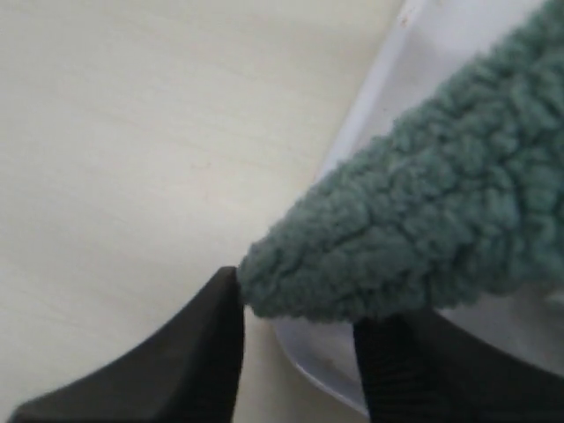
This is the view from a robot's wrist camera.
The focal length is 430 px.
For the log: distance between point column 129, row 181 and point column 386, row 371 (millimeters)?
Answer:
121 millimeters.
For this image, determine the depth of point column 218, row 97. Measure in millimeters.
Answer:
171 millimeters.
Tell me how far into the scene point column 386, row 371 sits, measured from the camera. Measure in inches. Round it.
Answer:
4 inches.
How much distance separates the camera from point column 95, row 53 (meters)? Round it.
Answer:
0.18 meters.
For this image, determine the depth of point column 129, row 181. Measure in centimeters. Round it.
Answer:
17 centimeters.
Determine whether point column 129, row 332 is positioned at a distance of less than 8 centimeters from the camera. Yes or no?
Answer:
No.
